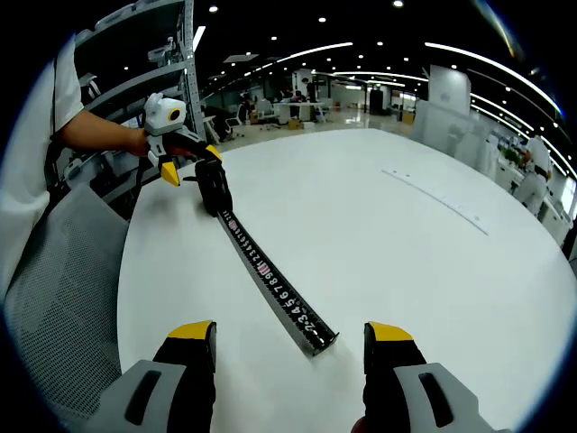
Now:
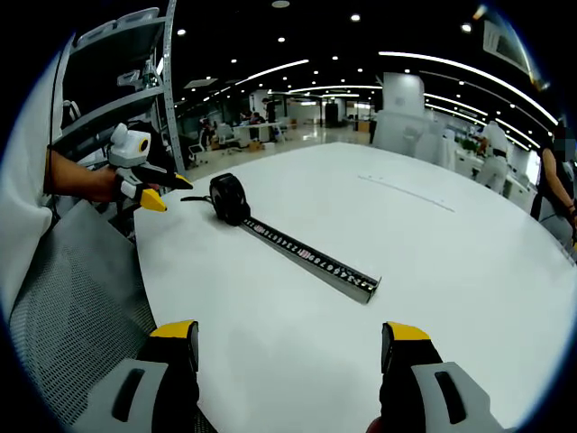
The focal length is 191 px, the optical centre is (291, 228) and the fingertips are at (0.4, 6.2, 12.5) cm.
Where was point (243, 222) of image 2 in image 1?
[222, 214]
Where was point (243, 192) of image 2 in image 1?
[226, 181]
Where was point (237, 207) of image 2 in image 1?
[217, 197]
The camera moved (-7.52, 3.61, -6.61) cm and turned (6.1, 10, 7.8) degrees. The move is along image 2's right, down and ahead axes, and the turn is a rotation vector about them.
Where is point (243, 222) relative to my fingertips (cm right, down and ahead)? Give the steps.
In image 1: (222, 214)
Lens distortion: small
Corrected for the turn = (222, 214) rotated by (-6.1, -10, -7.8) degrees = (181, 247)
Shift in x = 181 - 243 = -62 px
Pixels from centre = 181 - 291 = -110 px
Depth = (focal length * move right - pixels from centre * move ahead) / shift = (191 * (-7.52) - (-110) * (-6.61)) / (-62) = (-1436.32 - 727.1) / (-62) = -2163.42 / (-62) = 34.9 cm
Right of the camera = (x - centre x) * depth / focal length = (243 - 291) * 34.9 / 191 = -8.8 cm
Down from the camera = (y - centre y) * depth / focal length = (222 - 228) * 34.9 / 191 = -1.1 cm
Offset = (right, down, depth) - fingertips = (-8.8, -1.1, 34.9) - (0.4, 6.2, 12.5) = (-9.2, -7.3, 22.4) cm
Between the fingers? no
